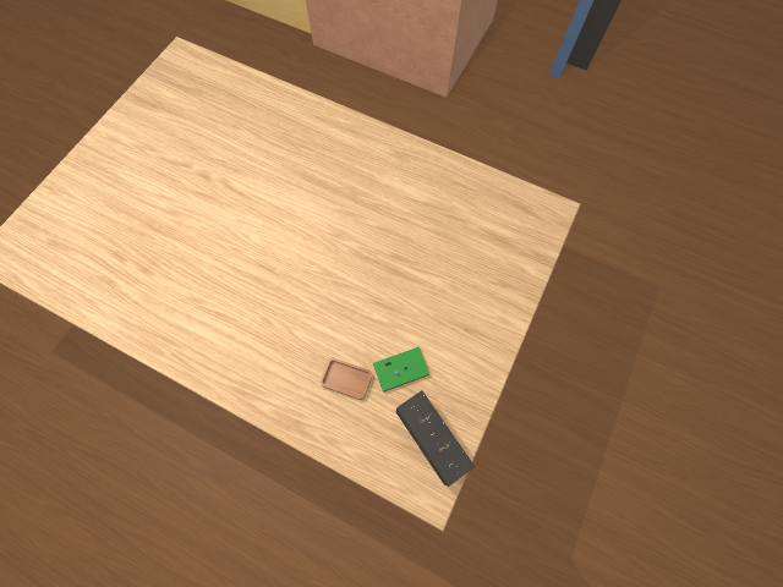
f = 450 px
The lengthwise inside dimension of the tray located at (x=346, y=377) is 7.5 cm.
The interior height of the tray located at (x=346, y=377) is 1.0 cm.
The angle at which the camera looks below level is 69 deg.
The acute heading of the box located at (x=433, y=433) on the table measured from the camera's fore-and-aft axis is 35 deg.
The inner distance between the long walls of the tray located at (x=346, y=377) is 4.4 cm.
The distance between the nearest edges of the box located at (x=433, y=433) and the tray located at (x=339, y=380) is 6.0 cm.
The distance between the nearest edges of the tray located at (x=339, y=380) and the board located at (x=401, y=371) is 0.8 cm.
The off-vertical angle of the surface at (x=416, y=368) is 90 deg.
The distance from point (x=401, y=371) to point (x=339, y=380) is 11.2 cm.
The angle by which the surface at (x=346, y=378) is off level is 0 deg.
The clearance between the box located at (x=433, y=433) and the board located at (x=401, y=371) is 2.8 cm.
